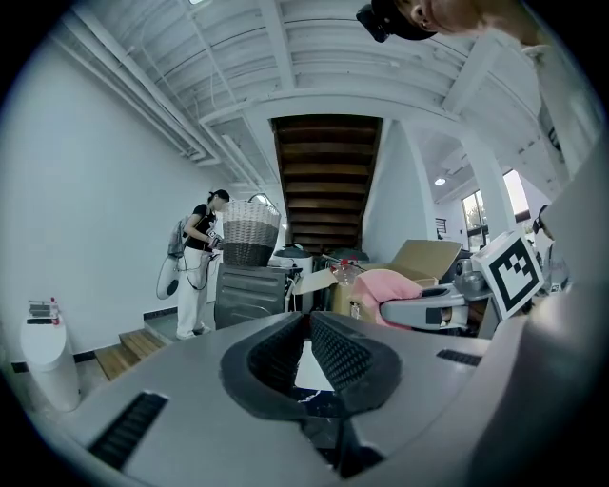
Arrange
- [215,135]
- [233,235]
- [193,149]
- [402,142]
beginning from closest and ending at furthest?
[233,235]
[402,142]
[215,135]
[193,149]

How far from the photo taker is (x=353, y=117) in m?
1.27

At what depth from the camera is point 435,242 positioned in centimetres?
78.6

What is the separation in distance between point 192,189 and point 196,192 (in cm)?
8.1

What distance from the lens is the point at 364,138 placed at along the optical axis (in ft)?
4.69

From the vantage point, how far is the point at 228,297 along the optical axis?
872 millimetres

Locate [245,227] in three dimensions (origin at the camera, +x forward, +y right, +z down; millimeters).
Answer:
(833, -375, -94)

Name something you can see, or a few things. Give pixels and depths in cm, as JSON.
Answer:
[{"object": "cloth", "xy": [397, 286], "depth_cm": 16.8}]

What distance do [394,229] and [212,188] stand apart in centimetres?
276.7

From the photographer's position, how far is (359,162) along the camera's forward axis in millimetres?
1690

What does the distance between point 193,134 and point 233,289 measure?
1804 mm

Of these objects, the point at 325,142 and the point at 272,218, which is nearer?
the point at 272,218

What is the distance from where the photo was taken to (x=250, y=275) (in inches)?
34.64

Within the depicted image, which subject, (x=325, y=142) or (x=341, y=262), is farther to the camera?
(x=325, y=142)

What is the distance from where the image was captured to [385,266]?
1.14m

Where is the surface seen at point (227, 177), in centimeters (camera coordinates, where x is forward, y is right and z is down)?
(242.2, -151.1, -127.2)

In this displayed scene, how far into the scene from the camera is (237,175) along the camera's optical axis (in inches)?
90.49

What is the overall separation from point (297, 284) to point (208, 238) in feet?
3.02
